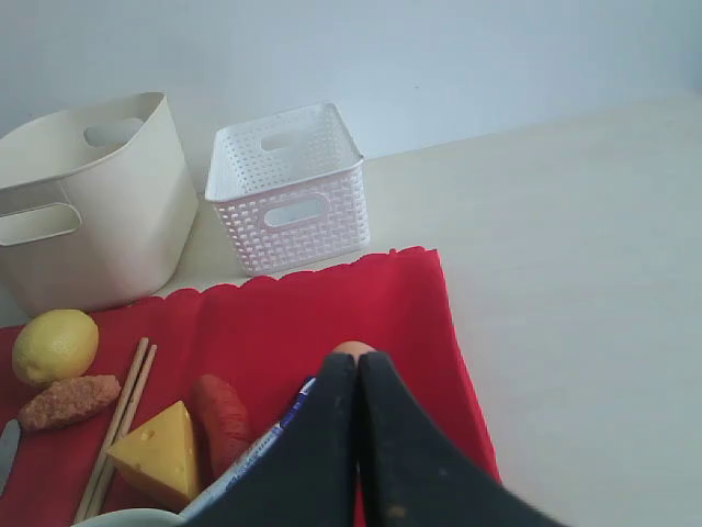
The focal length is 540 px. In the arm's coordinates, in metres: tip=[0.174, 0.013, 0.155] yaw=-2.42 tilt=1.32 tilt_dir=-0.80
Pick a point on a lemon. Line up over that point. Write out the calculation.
Lemon: pixel (55, 348)
Going straight down, the gripper lands: below the picture
Offset right in the picture: about -0.253 m
Offset up in the picture: about 0.211 m
Picture right, in the arm's axes = (cos(yaw), sin(yaw)) = (cos(-2.42), sin(-2.42)) = (-0.751, -0.661)
Picture up, in the arm's axes = (-sin(yaw), cos(yaw)) = (0.661, -0.751)
Move = offset right * picture right + offset up * picture up = -0.253 * (-0.751, -0.661) + 0.211 * (0.661, -0.751) = (0.329, 0.009) m
Target = tip + move = (0.174, 0.013) + (0.329, 0.009) = (0.503, 0.022) m
Distance to move = sqrt(0.329^2 + 0.009^2) = 0.329 m
Lined up already (within 0.02 m)? 0.329 >= 0.02, so no
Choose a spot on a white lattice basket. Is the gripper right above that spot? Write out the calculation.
White lattice basket: pixel (286, 194)
Going straight down, the gripper lands: below the picture
Offset right in the picture: about -0.078 m
Offset up in the picture: about 0.328 m
Picture right, in the arm's axes = (cos(yaw), sin(yaw)) = (cos(-2.42), sin(-2.42)) = (-0.751, -0.661)
Picture up, in the arm's axes = (-sin(yaw), cos(yaw)) = (0.661, -0.751)
Move = offset right * picture right + offset up * picture up = -0.078 * (-0.751, -0.661) + 0.328 * (0.661, -0.751) = (0.275, -0.195) m
Target = tip + move = (0.174, 0.013) + (0.275, -0.195) = (0.449, -0.182) m
Distance to move = sqrt(0.275^2 + (-0.195)^2) = 0.337 m
Lined up (within 0.02 m)? 0.337 >= 0.02, so no
